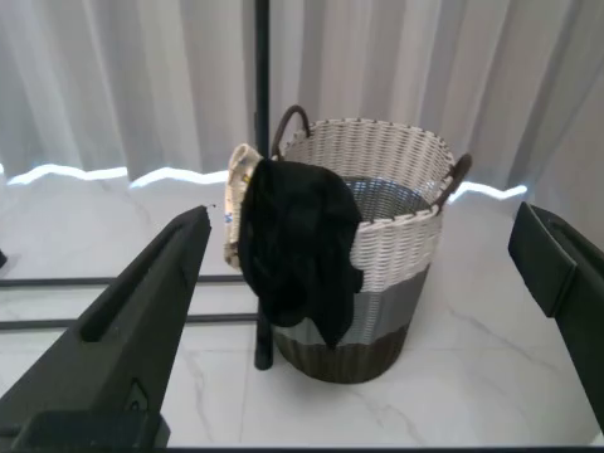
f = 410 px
**Is the spot at 379,58 or is the spot at 378,201 the farther one from the camera?
(A) the spot at 378,201 (B) the spot at 379,58**
B

**Is the spot at 302,286 or is the spot at 38,183 the farther one from the camera?
(A) the spot at 38,183 (B) the spot at 302,286**
A

**Is the spot at 210,383 or is the spot at 326,173 the farther one from the camera?
(A) the spot at 210,383 (B) the spot at 326,173**
A

**I want to know how far the spot at 400,329 is from the camera.
(A) 800 millimeters (B) 369 millimeters**
A

**Give me the direct distance from the spot at 38,183 to the spot at 400,329.
(A) 734 millimeters (B) 1330 millimeters**
B

